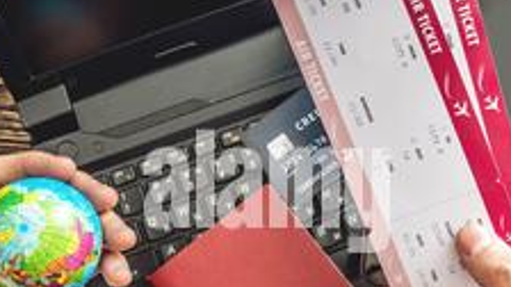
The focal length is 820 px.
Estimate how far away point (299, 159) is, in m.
0.657
